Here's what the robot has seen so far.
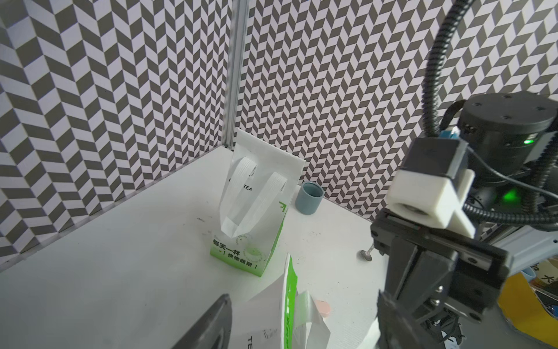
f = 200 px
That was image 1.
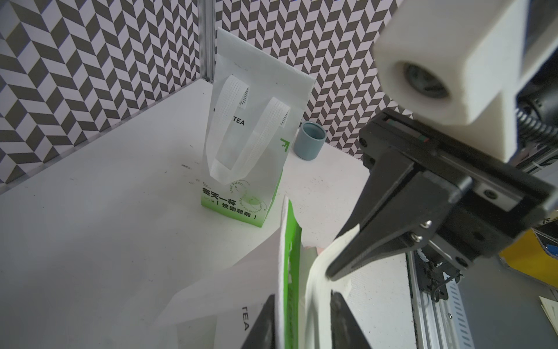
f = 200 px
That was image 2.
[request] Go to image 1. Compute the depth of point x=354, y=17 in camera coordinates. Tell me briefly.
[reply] 49.9 cm.
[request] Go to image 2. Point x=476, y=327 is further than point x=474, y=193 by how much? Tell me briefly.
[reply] Around 31.4 cm deeper.
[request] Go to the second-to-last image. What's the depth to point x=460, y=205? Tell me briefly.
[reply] It's roughly 12.4 cm from the lens.
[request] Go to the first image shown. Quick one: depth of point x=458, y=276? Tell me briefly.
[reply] Roughly 16.3 cm.
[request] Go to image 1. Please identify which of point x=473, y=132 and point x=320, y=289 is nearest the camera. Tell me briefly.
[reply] Point x=473, y=132 is closer.
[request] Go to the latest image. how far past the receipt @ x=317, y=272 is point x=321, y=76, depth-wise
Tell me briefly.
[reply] 47.6 cm behind.
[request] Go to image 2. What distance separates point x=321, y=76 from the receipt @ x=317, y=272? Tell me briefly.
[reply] They're about 59.7 cm apart.
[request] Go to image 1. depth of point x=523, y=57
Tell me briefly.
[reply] About 44.0 cm.
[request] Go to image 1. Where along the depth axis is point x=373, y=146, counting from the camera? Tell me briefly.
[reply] 64.0 cm.
